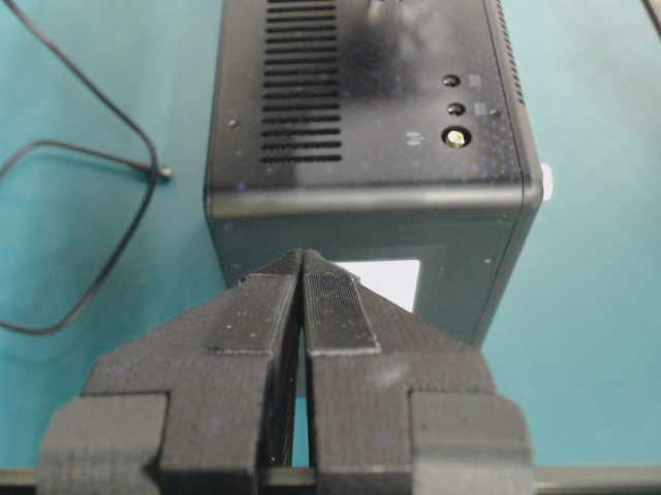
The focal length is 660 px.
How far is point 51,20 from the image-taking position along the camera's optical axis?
610 mm

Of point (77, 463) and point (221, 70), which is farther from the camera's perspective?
point (221, 70)

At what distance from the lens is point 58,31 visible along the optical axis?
0.600 m

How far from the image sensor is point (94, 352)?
0.425 meters

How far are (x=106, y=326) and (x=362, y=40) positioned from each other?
0.266 meters

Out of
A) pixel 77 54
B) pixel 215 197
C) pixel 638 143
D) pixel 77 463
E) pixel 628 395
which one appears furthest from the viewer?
pixel 77 54

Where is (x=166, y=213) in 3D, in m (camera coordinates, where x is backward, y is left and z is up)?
(-0.483, 0.111, 0.022)

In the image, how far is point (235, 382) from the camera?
0.085m

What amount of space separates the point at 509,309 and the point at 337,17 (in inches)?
9.13

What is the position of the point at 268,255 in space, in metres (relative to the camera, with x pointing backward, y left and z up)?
(-0.258, 0.020, -0.005)

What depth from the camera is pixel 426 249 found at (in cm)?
25.5

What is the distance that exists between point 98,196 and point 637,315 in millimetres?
386

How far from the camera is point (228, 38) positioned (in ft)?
0.907

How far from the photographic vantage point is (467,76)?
0.259 m

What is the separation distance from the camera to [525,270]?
0.441 m

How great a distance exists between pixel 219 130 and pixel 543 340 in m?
0.264

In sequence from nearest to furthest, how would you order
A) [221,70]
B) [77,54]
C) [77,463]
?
[77,463] → [221,70] → [77,54]

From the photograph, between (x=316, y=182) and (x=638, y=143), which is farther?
(x=638, y=143)

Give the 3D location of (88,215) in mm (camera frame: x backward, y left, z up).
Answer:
(-485, 170, 21)

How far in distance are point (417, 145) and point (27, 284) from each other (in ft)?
1.070

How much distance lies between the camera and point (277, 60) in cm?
26.9

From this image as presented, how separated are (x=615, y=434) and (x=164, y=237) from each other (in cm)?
31.8

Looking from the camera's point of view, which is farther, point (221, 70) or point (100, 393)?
point (221, 70)
